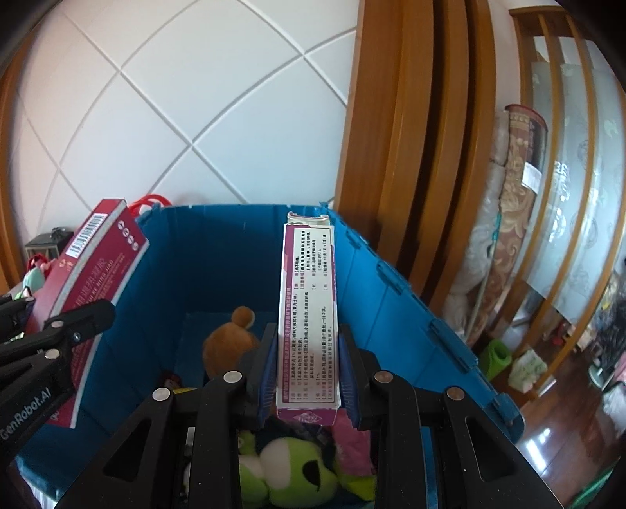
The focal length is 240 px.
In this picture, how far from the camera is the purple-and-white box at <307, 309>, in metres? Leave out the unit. 0.115
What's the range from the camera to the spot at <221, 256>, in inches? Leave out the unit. 21.8
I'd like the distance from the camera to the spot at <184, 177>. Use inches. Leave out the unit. 24.2
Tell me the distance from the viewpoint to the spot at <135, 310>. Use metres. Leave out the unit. 0.317
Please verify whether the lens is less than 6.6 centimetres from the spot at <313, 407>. nope
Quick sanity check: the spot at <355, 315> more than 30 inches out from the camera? nope
